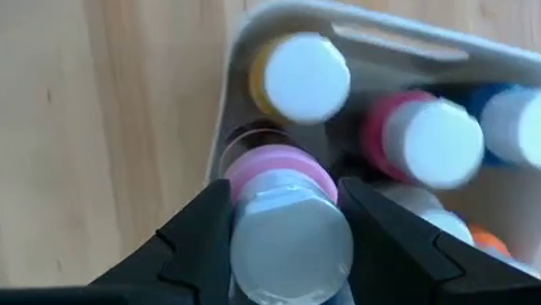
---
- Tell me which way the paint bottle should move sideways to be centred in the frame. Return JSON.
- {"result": "left"}
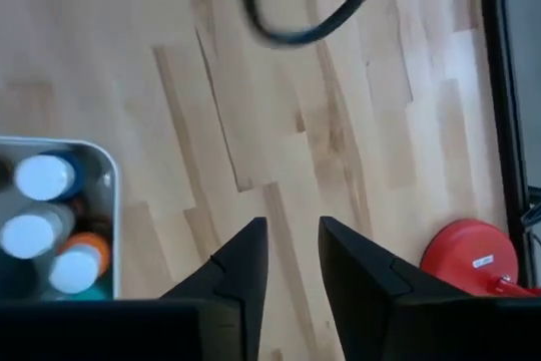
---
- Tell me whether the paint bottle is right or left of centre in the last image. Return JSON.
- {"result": "left"}
